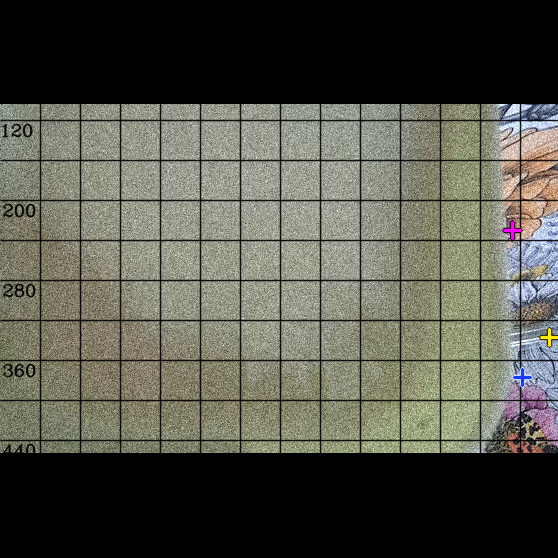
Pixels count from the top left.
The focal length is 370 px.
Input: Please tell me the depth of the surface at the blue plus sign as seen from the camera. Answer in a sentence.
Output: The camera is 943 mm from the surface at the blue plus sign.
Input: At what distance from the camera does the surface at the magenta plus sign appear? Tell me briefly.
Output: That's 658 mm.
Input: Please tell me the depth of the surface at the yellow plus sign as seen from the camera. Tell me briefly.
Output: Its depth is about 953 mm.
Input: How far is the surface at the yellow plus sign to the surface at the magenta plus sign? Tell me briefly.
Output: Best guess: 438 mm.
